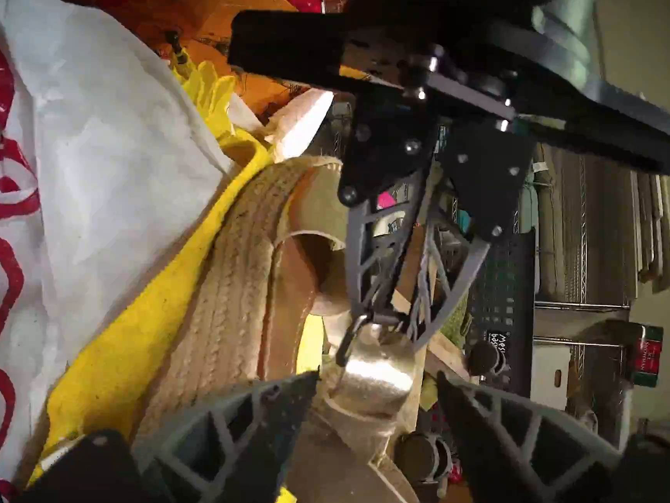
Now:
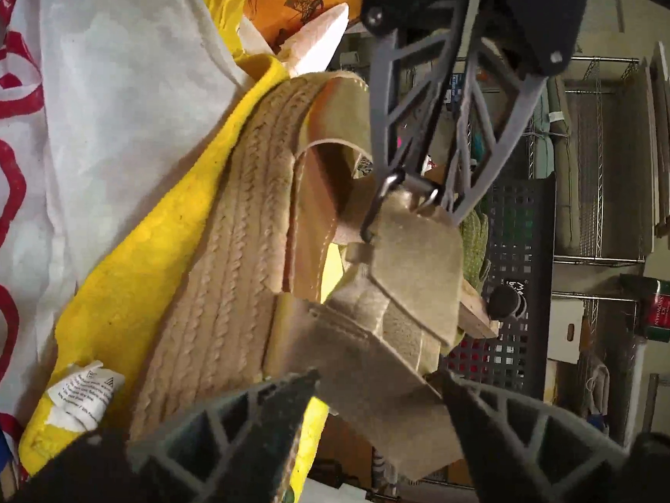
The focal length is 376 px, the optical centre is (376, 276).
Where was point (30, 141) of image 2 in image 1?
[27, 238]
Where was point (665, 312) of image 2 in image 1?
[650, 357]
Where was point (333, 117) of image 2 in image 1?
[311, 207]
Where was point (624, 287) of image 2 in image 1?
[610, 332]
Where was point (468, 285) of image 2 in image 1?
[448, 342]
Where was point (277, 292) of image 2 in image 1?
[252, 377]
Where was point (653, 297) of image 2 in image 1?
[639, 343]
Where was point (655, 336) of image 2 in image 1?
[641, 381]
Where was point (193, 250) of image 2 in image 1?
[176, 332]
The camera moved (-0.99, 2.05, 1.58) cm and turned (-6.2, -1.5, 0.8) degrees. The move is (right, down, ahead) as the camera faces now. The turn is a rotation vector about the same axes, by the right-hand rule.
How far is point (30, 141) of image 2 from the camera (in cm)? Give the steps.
In image 1: (27, 238)
Lens distortion: too large to triangulate
Depth by eye ≈ 10.9 cm
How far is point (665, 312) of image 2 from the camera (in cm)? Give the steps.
In image 1: (650, 357)
Lens distortion: too large to triangulate
Depth by eye ≈ 178.2 cm
